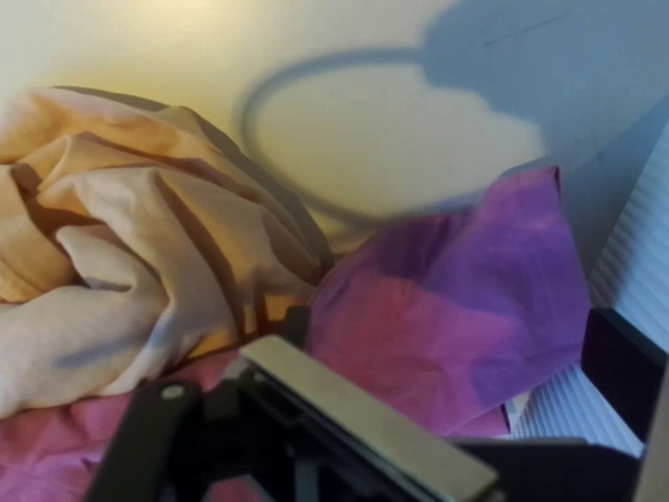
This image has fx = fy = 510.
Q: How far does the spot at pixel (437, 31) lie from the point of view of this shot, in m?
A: 0.220
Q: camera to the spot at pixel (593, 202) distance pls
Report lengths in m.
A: 0.248
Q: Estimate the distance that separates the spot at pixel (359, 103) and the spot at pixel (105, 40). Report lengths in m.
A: 0.115
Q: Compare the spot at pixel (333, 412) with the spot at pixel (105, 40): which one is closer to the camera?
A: spot at pixel (333, 412)
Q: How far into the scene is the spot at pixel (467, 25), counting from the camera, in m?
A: 0.218
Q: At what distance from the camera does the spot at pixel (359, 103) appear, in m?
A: 0.235
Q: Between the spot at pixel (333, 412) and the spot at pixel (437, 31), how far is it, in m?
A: 0.184
